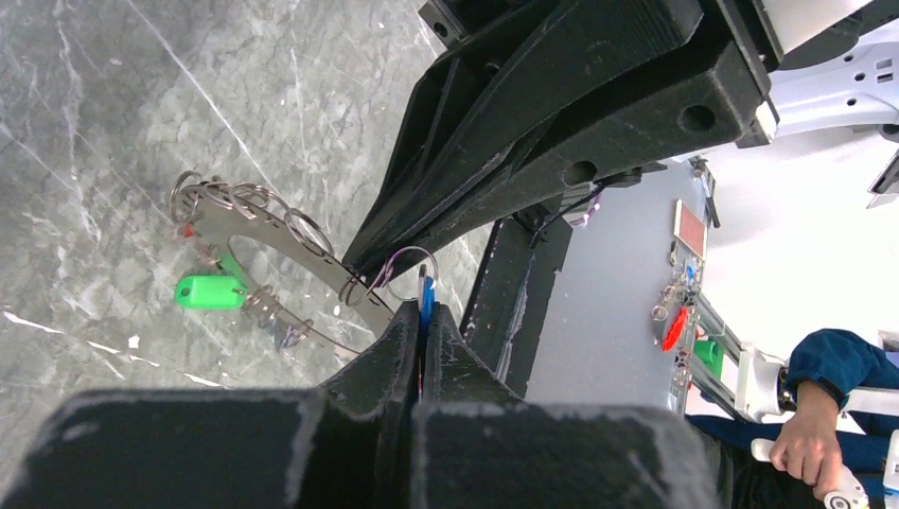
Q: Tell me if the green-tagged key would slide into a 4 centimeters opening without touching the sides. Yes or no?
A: yes
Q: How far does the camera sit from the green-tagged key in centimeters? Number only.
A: 30.2
